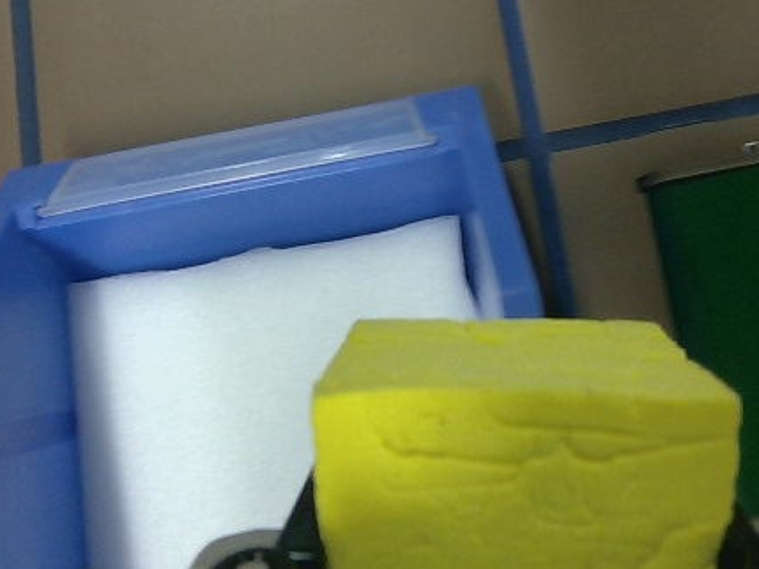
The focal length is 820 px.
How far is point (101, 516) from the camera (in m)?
0.34
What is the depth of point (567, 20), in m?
0.40
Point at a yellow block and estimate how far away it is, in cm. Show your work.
Pixel: (517, 462)
Edge pixels: (317, 463), (736, 463)
Apparent span = 736 − 317 = 419 px
True span ≈ 5.8 cm
Distance = focal length × true span ÷ apparent span = 820 × 5.8 ÷ 419 = 11.4 cm
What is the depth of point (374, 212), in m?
0.35
